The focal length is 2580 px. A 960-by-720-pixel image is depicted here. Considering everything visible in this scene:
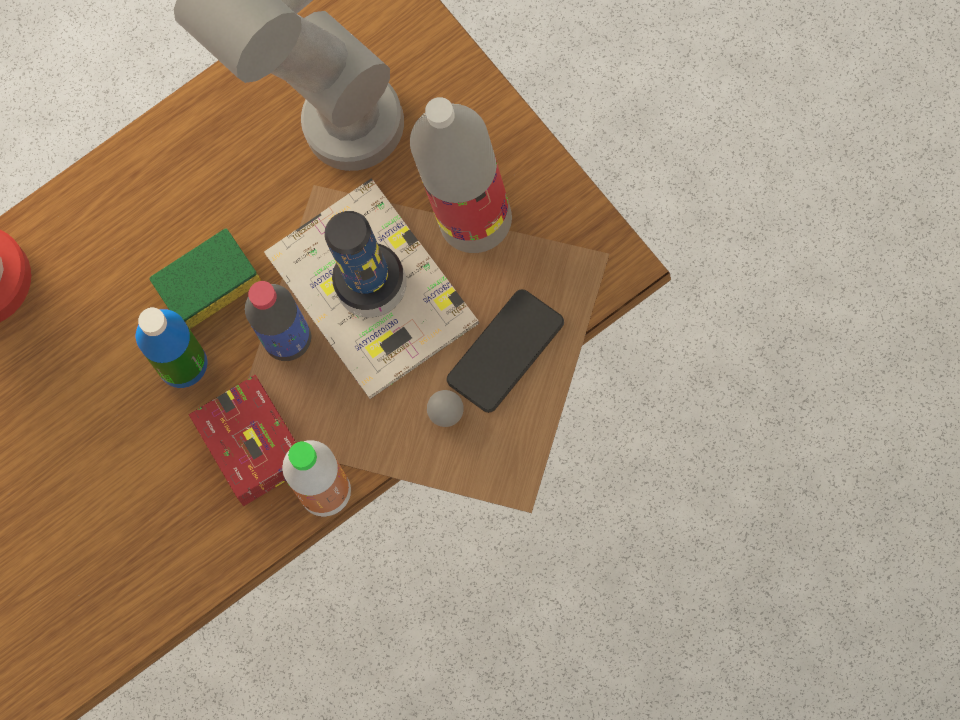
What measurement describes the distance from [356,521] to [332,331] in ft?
2.702

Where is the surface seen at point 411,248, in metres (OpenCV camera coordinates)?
(-0.082, -0.133, 3.076)

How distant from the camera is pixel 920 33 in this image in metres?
3.977

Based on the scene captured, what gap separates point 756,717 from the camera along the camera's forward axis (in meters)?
3.659

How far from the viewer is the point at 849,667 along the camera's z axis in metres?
3.666

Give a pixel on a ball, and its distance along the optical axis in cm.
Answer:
(445,408), 297.0 cm

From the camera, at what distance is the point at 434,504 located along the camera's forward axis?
12.547 feet

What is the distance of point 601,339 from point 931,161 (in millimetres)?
570

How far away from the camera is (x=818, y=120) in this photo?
3950 mm

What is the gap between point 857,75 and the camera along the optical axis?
3.967 meters

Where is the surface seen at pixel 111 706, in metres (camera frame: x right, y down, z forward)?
(-0.541, 0.509, 3.784)

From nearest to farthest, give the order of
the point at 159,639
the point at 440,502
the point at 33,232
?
the point at 159,639 < the point at 33,232 < the point at 440,502

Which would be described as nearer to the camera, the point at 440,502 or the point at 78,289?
the point at 78,289

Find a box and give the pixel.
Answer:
(245, 438)

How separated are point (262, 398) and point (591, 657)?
90.7 centimetres

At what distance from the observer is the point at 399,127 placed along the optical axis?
3116 millimetres

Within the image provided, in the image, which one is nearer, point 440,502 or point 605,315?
point 605,315

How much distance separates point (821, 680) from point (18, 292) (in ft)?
4.263

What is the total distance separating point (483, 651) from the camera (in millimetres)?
3741
